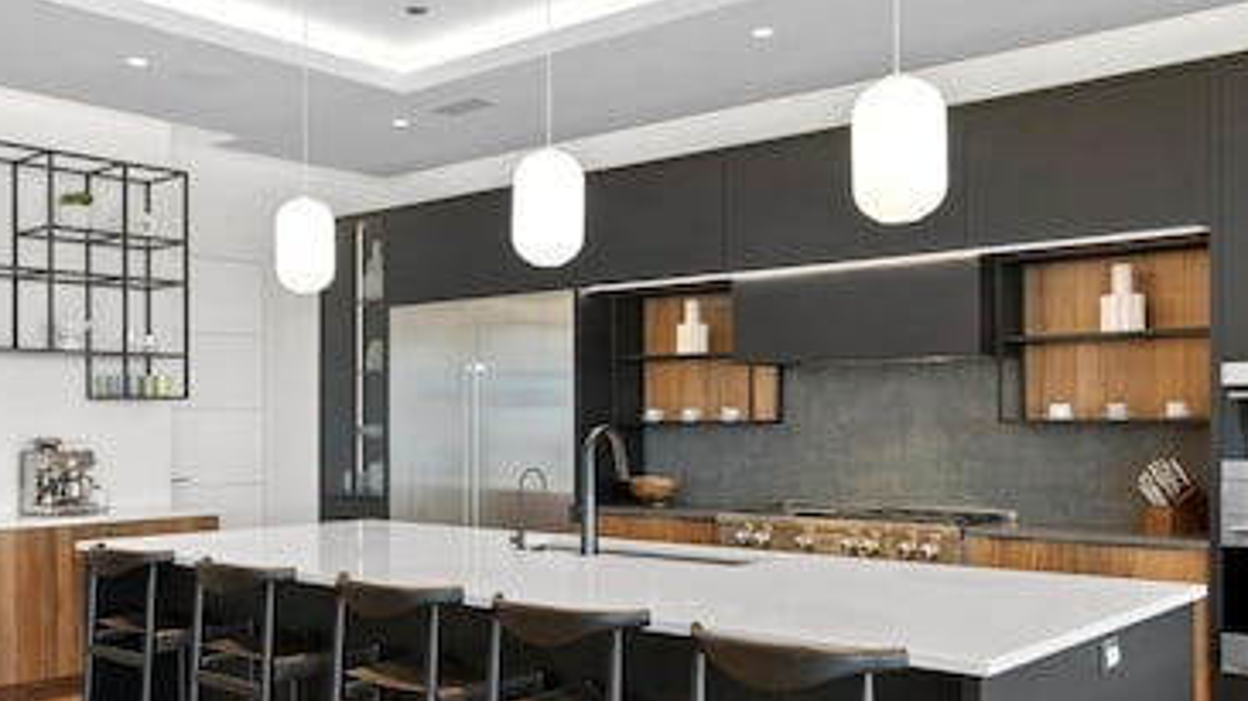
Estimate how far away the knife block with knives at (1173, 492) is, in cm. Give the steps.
Edges: (1173, 457), (1173, 537)
Real size ~ 30.9 cm
Apparent size = 537 - 457 = 80 px
Focal length ~ 1280 px
Depth = focal length * real size / apparent size = 1280 * 30.9 / 80 = 494.4 cm
